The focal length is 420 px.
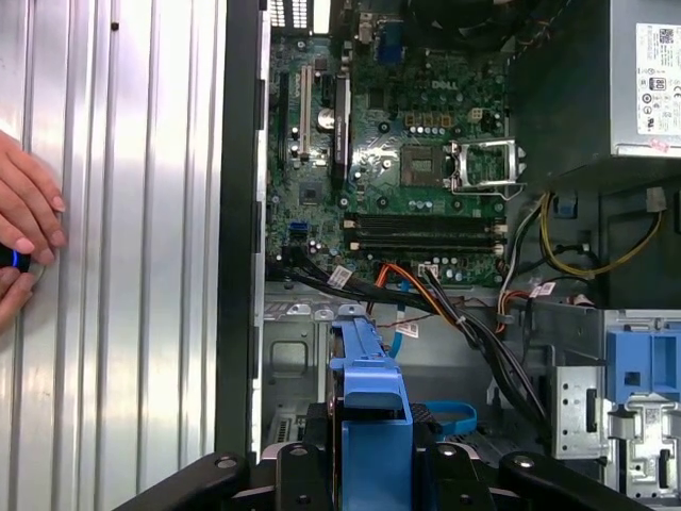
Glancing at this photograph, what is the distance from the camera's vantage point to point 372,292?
348mm

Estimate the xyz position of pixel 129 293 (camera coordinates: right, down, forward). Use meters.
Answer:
(-0.208, 0.033, 0.418)

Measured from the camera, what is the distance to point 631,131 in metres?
0.287

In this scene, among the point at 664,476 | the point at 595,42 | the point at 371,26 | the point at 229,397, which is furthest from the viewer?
the point at 371,26

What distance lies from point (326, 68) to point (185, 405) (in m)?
0.361

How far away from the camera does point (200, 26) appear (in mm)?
431

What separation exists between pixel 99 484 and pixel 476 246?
438 millimetres

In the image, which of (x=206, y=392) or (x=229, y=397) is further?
(x=206, y=392)

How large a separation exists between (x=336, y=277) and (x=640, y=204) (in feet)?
0.949

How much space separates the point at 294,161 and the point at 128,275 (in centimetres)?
20.0

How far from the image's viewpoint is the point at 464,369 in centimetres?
43.6

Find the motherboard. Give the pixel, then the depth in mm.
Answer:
[404, 181], 418 mm

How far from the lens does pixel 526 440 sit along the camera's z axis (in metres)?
0.381

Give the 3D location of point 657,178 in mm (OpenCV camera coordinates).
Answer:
(263, -67, 344)

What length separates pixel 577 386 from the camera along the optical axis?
275 millimetres

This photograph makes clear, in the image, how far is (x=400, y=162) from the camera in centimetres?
42.0

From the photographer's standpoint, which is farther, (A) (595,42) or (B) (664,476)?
(A) (595,42)

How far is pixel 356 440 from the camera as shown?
125mm
